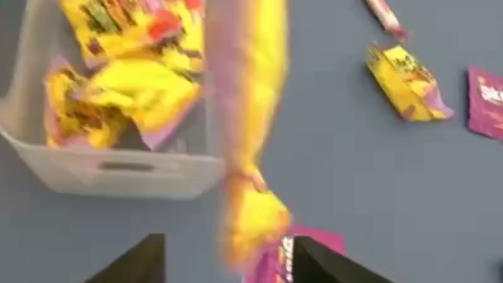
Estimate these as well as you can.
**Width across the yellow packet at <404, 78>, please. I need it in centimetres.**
4.3 centimetres

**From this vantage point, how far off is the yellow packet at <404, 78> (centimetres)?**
33.6 centimetres

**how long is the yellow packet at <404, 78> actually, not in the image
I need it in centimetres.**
7.0 centimetres

